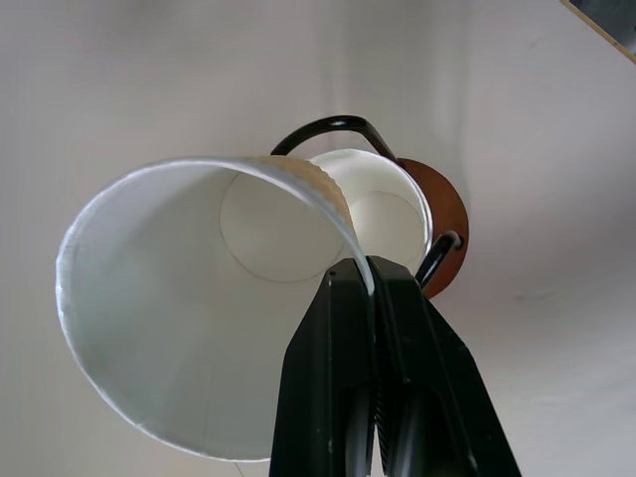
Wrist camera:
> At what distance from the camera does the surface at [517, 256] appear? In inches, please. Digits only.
10.1
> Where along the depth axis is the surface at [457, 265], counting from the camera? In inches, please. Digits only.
10.4
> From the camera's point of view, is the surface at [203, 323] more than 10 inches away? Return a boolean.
False
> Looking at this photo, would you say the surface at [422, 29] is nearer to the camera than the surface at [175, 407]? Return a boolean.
False
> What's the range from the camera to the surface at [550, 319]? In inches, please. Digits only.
9.9
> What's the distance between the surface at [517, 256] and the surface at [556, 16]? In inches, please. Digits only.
6.1
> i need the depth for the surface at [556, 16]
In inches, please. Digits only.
9.6
